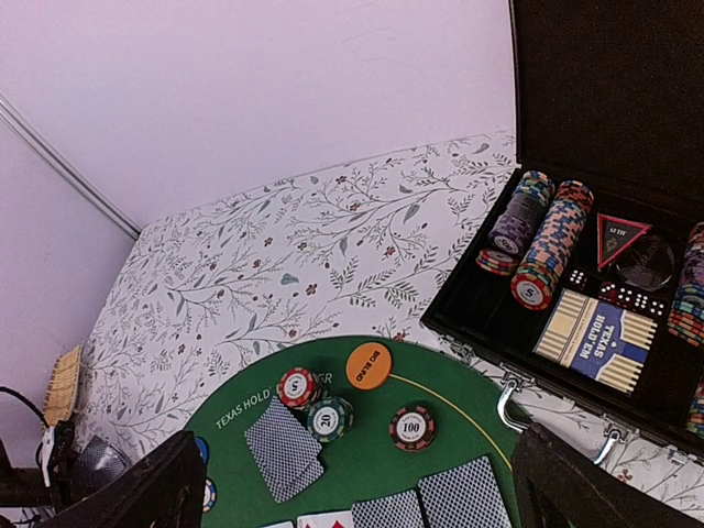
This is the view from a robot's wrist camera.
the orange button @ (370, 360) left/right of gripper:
Right
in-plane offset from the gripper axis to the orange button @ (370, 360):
Right 16 mm, then down 153 mm
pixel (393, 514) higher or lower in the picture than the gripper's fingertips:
Lower
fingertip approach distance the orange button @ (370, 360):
222 mm
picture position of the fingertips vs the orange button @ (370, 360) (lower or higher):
Lower
